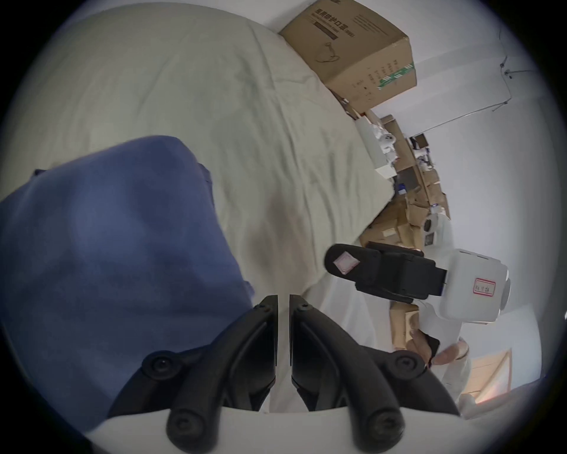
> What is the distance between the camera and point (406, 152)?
About 1258 mm.
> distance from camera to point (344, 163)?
About 377 mm.
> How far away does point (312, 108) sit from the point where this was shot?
About 355 mm.
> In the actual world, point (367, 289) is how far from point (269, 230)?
About 121 mm.
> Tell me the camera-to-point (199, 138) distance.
About 149 mm.
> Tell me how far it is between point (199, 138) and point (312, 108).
About 336 mm.
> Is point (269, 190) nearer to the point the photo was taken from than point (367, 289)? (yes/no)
No.
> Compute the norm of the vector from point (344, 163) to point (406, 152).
About 1503 mm.
